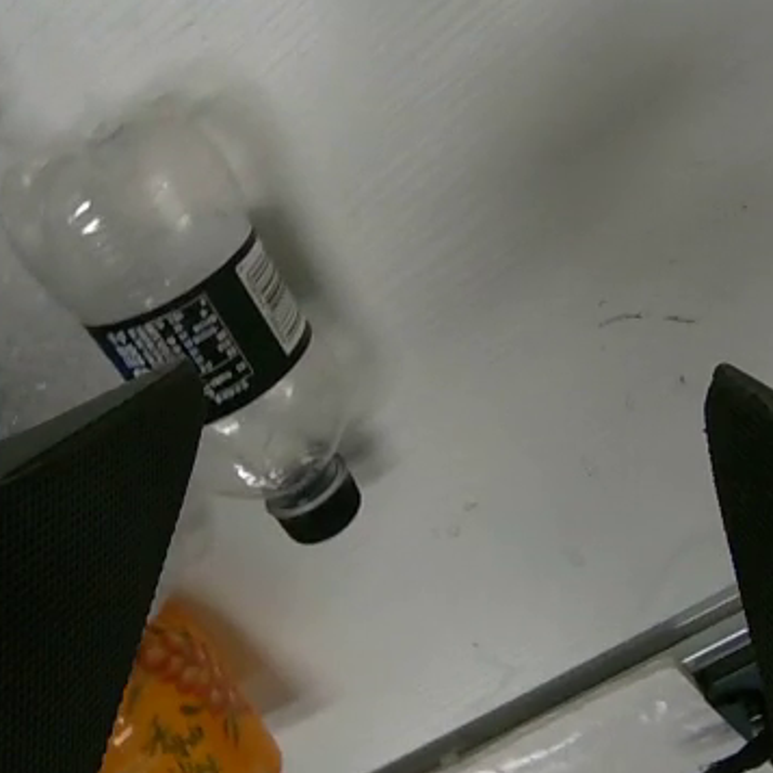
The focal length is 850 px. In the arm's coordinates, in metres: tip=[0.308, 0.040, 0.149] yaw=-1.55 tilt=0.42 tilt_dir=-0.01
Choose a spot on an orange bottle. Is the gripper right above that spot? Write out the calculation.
Orange bottle: pixel (187, 732)
Going straight down, the gripper lands at: (463, 140)
Error right in the picture ≈ -0.108 m
Error up in the picture ≈ -0.226 m
Picture right, in the arm's axes = (cos(yaw), sin(yaw)) = (cos(-1.55), sin(-1.55)) = (0.021, -1.000)
Picture up, in the arm's axes = (-sin(yaw), cos(yaw)) = (1.000, 0.021)
Move = error right · picture right + error up · picture up = -0.108 · (0.021, -1.000) + (-0.226) · (1.000, 0.021) = (-0.228, 0.103) m
Target = tip + move = (0.308, 0.040) + (-0.228, 0.103) = (0.080, 0.143) m
Distance to move = √((-0.228)² + 0.103²) = 0.250 m
Lined up (within 0.02 m)? 0.250 ≥ 0.02, so no
